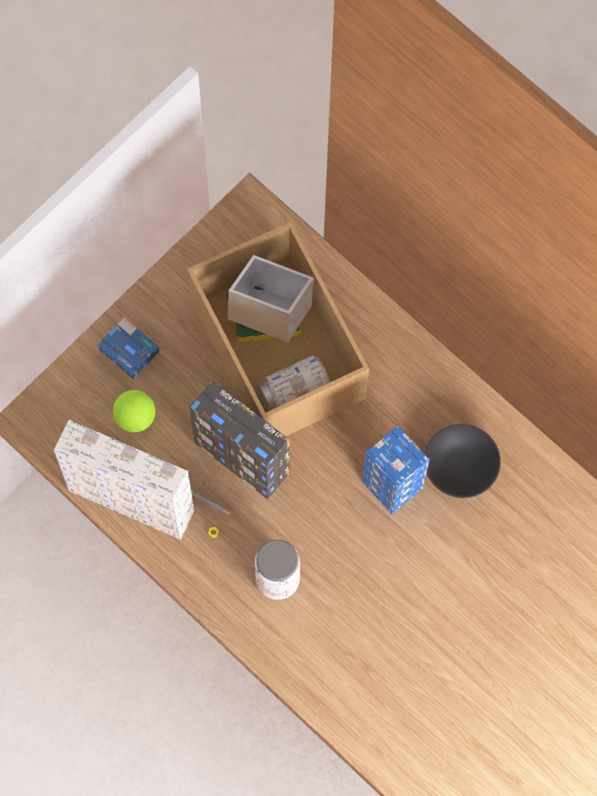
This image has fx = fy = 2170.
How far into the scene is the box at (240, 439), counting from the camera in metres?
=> About 3.60 m
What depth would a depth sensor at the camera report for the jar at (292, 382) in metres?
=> About 3.79 m
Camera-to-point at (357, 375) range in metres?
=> About 3.69 m
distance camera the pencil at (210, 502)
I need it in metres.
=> About 3.78 m
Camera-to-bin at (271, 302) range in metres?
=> About 3.77 m
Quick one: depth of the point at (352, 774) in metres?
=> About 4.55 m
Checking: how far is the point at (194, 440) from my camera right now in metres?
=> About 3.81 m
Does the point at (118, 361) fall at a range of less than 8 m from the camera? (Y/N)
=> Y
